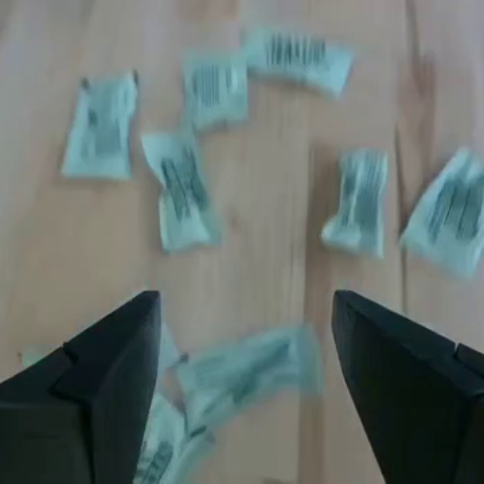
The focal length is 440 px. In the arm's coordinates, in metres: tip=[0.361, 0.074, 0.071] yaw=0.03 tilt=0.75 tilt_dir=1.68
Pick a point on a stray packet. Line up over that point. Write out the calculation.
Stray packet: at (455, 215)
Going straight down, the gripper lands at: (254, 356)
Gap right in the picture ≈ 0.095 m
Gap up in the picture ≈ 0.062 m
Picture right, in the arm's axes = (cos(yaw), sin(yaw)) = (cos(0.03), sin(0.03)) = (1.000, 0.030)
Picture up, in the arm's axes = (-sin(yaw), cos(yaw)) = (-0.030, 1.000)
Move = gap right × picture right + gap up × picture up = 0.095 × (1.000, 0.030) + 0.062 × (-0.030, 1.000) = (0.093, 0.065) m
Goal = tip + move = (0.361, 0.074) + (0.093, 0.065) = (0.454, 0.139) m
Length of the move = √(0.093² + 0.065²) = 0.113 m
Lined up before the move (within 0.02 m)? 0.113 ≥ 0.02, so no
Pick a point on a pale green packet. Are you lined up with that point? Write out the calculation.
Pale green packet: at (354, 233)
Going straight down, the gripper lands at: (254, 356)
Gap right in the picture ≈ 0.047 m
Gap up in the picture ≈ 0.053 m
Picture right, in the arm's axes = (cos(yaw), sin(yaw)) = (cos(0.03), sin(0.03)) = (1.000, 0.030)
Picture up, in the arm's axes = (-sin(yaw), cos(yaw)) = (-0.030, 1.000)
Move = gap right × picture right + gap up × picture up = 0.047 × (1.000, 0.030) + 0.053 × (-0.030, 1.000) = (0.045, 0.054) m
Goal = tip + move = (0.361, 0.074) + (0.045, 0.054) = (0.406, 0.128) m
Length of the move = √(0.045² + 0.054²) = 0.070 m
Lined up (within 0.02 m)? 0.070 ≥ 0.02, so no
